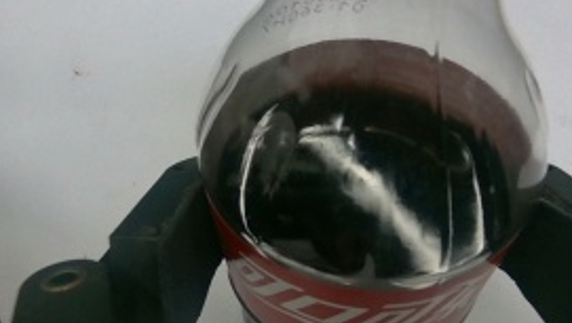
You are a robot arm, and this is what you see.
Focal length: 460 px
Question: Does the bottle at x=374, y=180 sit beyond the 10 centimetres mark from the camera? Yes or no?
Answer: No

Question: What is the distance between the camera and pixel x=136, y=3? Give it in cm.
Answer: ~33.8 centimetres

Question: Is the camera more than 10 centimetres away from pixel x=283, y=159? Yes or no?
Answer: No

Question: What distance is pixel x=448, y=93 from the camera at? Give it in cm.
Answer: ~6.7 centimetres

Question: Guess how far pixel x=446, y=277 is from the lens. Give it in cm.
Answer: ~6.9 centimetres

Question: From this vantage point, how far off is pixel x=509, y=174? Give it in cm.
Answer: ~7.3 centimetres

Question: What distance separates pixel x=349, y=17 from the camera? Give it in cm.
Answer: ~6.4 centimetres

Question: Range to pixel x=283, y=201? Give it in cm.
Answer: ~7.1 centimetres

